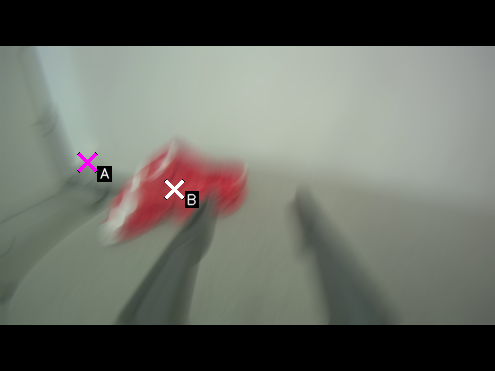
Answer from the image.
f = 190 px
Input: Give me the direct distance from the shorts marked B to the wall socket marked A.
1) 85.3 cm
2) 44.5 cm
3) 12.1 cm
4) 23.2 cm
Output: 1
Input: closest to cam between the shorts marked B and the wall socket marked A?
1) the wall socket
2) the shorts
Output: 2
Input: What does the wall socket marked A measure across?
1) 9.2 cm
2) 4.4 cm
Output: 1
